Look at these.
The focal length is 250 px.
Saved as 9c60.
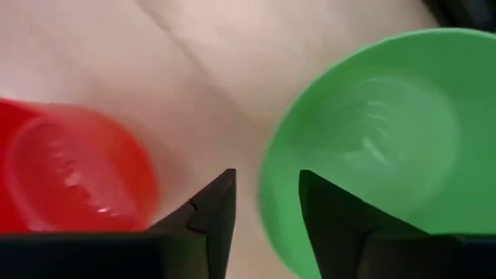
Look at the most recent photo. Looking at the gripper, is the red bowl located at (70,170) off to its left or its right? From what I can see, left.
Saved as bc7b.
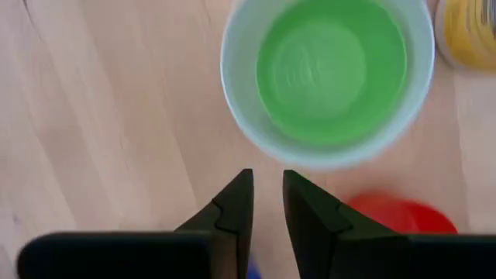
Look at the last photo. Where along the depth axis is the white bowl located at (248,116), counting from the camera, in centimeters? Looks like 19.5 centimetres.
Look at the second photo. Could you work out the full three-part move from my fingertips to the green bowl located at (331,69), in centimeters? 6.7 centimetres to the right, 3.6 centimetres up and 14.6 centimetres forward to reach the green bowl located at (331,69).
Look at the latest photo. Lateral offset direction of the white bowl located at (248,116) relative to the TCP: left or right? Should be left.
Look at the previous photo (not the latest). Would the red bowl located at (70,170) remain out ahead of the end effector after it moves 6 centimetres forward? no
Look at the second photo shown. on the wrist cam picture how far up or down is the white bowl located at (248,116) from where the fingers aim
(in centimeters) I'd say 0.4 centimetres up.
